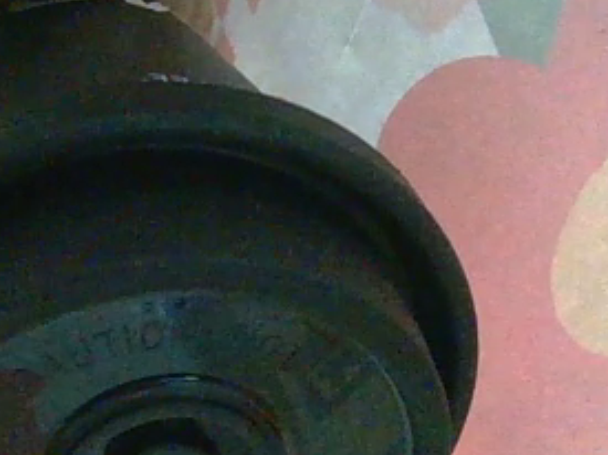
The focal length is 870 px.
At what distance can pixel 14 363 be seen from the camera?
77mm

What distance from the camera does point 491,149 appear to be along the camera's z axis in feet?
0.875

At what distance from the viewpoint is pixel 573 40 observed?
257mm

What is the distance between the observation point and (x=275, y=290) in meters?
0.080

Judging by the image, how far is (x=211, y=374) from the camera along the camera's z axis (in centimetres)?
8.2

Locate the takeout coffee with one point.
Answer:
[129, 427]

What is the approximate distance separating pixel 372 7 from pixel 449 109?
0.136ft

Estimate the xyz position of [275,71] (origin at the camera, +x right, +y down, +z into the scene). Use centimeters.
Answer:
(-0.8, -4.2, 23.3)

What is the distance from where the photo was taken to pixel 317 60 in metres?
0.235

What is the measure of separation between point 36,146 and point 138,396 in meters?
0.027

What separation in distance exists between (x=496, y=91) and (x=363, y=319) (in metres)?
0.186

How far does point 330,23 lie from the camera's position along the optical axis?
0.230 metres

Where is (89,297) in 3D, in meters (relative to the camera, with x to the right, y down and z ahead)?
(-0.019, 0.006, 0.075)

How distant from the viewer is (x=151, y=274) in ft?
0.251
